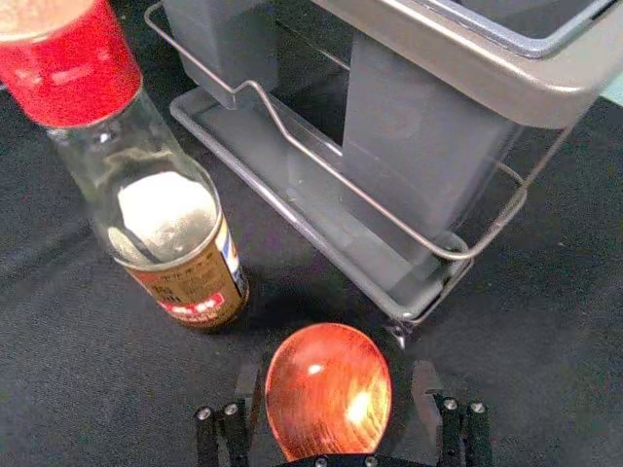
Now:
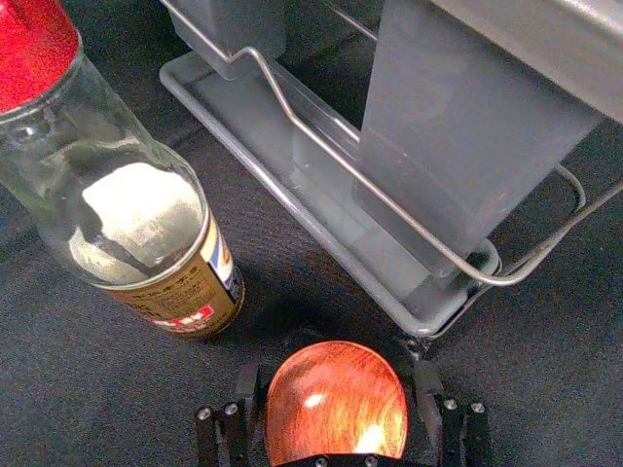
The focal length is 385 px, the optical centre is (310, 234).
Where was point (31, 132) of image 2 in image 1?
[103, 139]
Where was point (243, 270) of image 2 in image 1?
[247, 272]
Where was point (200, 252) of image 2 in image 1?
[215, 241]
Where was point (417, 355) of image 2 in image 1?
[402, 339]
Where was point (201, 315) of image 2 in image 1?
[213, 303]
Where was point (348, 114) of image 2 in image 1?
[334, 136]
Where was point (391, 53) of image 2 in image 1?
[359, 80]
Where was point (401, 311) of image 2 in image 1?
[387, 300]
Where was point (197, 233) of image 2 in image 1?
[212, 226]
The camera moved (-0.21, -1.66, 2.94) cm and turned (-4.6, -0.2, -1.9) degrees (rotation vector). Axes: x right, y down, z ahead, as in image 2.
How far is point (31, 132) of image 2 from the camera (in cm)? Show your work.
Match in image 1: (103, 139)
Lens distortion: small
Without the rotation = (103, 139) rotated by (4.6, 0.2, 1.9) degrees = (104, 99)
Parallax in x = 104 - 31 = 73 px
Pixels from centre = 104 - 310 = -206 px
Depth = (focal length · move right - pixels from centre · move ahead) / parallax = (385 · (-0.21) - (-206) · 2.94) / 73 = (-80.85 - (-605.64)) / 73 = 524.79 / 73 = 7.2 cm
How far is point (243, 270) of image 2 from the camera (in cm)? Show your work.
Match in image 1: (247, 272)
Lens distortion: small
Without the rotation = (247, 272) rotated by (4.6, 0.2, 1.9) degrees = (248, 239)
Parallax in y = 239 - 270 = -31 px
Pixels from centre = 239 - 234 = 5 px
Depth = (focal length · move down - pixels from centre · move ahead) / parallax = (385 · (-1.66) - 5 · 2.94) / (-31) = (-639.1 - 14.7) / (-31) = -653.8 / (-31) = 21.1 cm
